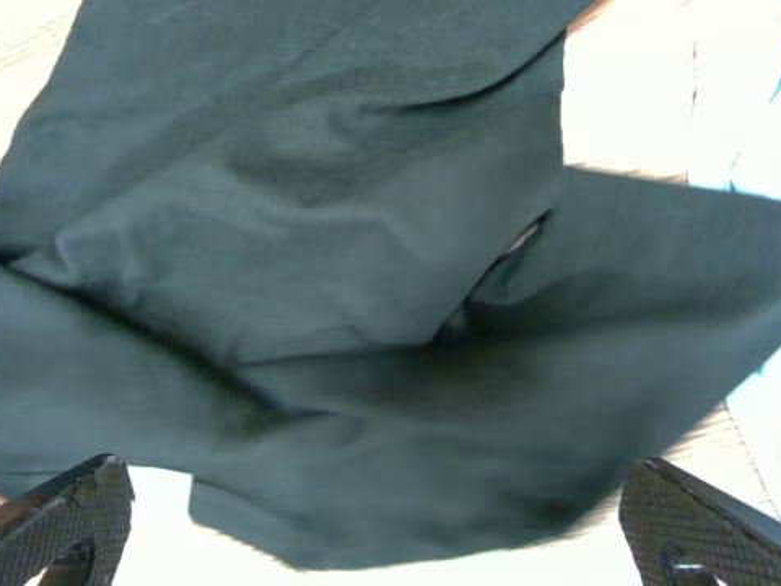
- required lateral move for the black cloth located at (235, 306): left
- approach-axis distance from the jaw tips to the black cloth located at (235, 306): 18.4 centimeters
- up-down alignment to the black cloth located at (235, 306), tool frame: down: 5.5 centimeters
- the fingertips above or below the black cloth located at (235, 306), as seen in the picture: below
